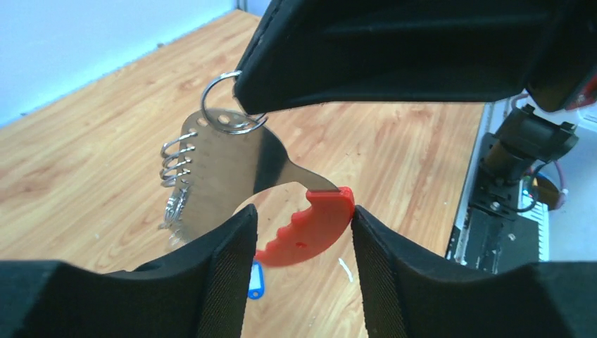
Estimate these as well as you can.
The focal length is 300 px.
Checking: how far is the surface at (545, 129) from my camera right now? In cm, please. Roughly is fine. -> roughly 41 centimeters
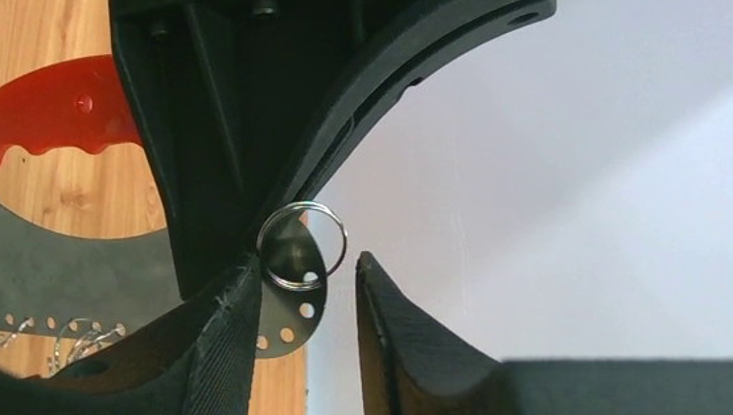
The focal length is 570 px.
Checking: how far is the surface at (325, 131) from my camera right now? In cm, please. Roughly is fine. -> roughly 13 centimeters
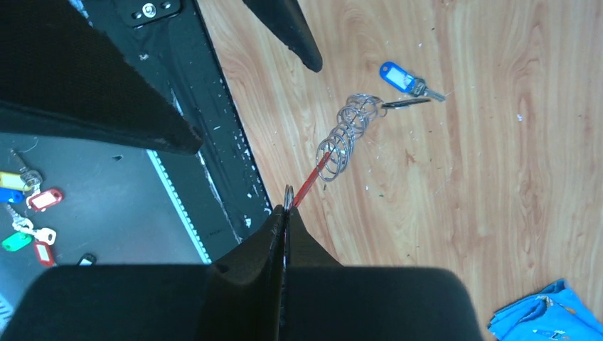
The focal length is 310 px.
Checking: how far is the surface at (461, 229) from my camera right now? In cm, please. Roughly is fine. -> roughly 46 centimeters
